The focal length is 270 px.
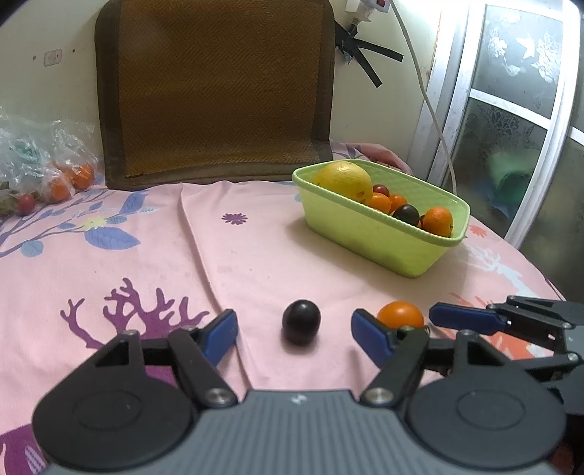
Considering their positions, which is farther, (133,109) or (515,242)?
(515,242)

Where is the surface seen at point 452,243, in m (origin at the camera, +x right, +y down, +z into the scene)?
(0.116, -0.006, 0.184)

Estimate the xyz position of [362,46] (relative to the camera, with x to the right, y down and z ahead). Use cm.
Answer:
(11.7, -38.0, 39.2)

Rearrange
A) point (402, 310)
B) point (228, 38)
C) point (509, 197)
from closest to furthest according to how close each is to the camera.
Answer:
point (402, 310) → point (228, 38) → point (509, 197)

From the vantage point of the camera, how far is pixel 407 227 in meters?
0.189

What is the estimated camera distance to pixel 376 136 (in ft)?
1.743

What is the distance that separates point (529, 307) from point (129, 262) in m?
0.306

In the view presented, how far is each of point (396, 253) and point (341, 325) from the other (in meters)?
0.083

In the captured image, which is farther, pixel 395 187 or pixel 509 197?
pixel 509 197

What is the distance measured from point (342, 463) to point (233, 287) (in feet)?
0.517

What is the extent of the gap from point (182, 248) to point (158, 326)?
8.1 cm

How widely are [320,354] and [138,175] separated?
32.8 cm

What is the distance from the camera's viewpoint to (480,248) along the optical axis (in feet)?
1.009

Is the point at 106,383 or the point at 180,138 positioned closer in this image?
the point at 106,383

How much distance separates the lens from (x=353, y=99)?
1.504 feet

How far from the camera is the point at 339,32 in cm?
35.4

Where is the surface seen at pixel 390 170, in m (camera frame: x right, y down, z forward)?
(0.122, -0.109, 0.341)

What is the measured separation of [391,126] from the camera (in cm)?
53.4

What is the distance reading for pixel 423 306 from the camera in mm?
199

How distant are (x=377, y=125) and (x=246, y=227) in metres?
0.418

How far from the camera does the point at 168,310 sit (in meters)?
0.158

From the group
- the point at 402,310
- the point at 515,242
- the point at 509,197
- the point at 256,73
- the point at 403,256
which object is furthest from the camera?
the point at 509,197

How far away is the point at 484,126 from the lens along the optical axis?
1.478 ft
